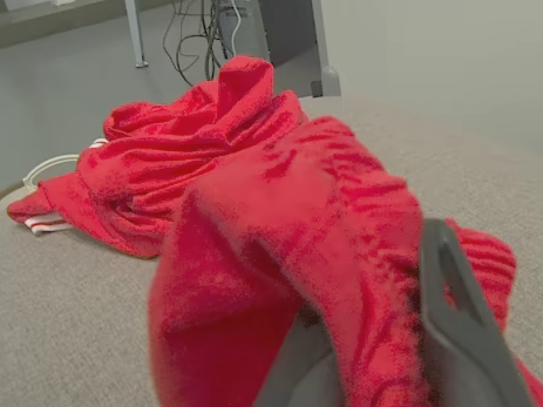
**Question:** Can you tell if the point at (153, 67) is closer to the camera than the point at (127, 207)?
A: Yes B: No
**Answer:** B: No

**Question:** Which object, the point at (252, 9) or the point at (389, 9), has more distance to the camera?
A: the point at (252, 9) B: the point at (389, 9)
**Answer:** A: the point at (252, 9)

**Question:** The point at (355, 86) — depth?
A: 0.93 meters B: 1.91 meters C: 0.22 meters D: 0.45 meters
**Answer:** A: 0.93 meters

**Question:** Can you measure the point at (153, 67) to the point at (127, 207)?
A: 1.49 meters B: 8.04 meters C: 4.59 meters D: 2.62 meters
**Answer:** A: 1.49 meters

**Question:** Is it more than 0.7 meters from the camera to the point at (0, 128)?
A: No B: Yes
**Answer:** B: Yes

